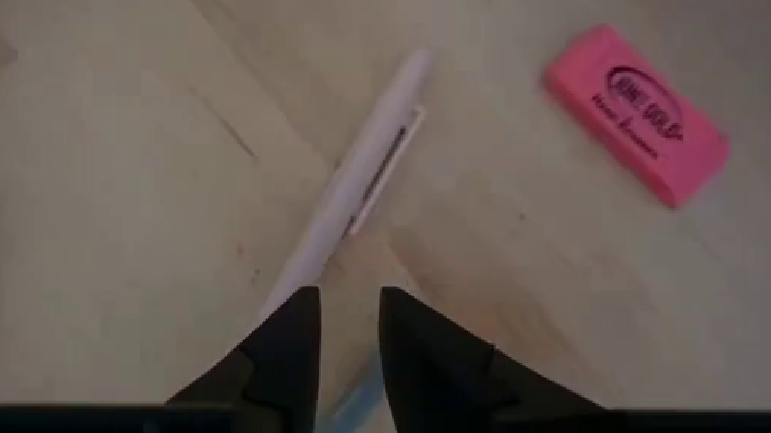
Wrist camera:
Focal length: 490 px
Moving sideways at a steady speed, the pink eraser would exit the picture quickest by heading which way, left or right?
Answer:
Right
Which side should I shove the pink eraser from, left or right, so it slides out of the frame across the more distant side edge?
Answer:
Right
